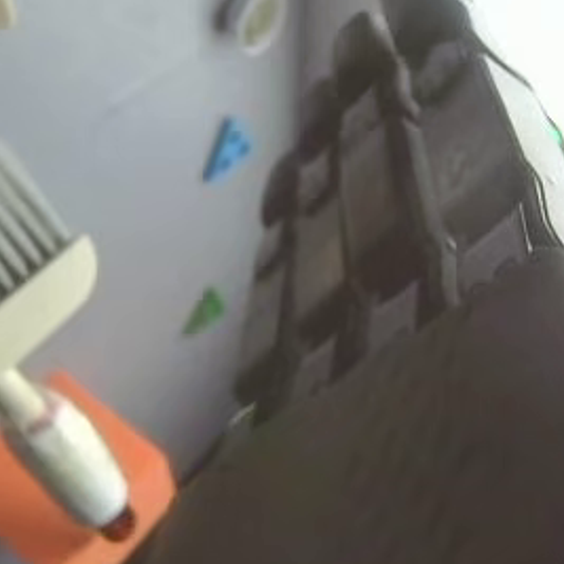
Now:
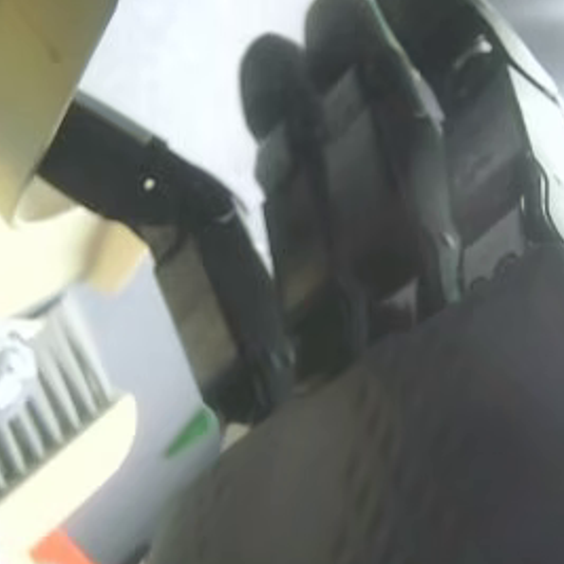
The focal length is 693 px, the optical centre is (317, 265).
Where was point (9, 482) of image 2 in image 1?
out of view
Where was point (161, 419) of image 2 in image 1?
[163, 291]
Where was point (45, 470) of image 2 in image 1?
[14, 294]
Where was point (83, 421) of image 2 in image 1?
[44, 255]
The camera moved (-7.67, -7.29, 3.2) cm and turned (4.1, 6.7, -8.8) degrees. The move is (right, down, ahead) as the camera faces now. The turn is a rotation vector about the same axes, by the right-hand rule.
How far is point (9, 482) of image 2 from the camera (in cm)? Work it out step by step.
Same point in image 1: out of view, so can't triangulate
Depth by eye ~ 27.9 cm
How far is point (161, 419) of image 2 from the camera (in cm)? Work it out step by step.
Same point in image 1: (163, 291)
Lens distortion: small
Corrected for the turn = (163, 291) rotated by (-4.1, -6.7, 8.8) degrees = (69, 311)
Parallax in y = 311 - 419 = -108 px
Pixels from centre = 311 - 265 = 46 px
Depth = (focal length * move down - pixels from centre * move ahead) / parallax = (693 * (-7.29) - 46 * 3.2) / (-108) = (-5051.97 - 147.2) / (-108) = -5199.17 / (-108) = 48.1 cm
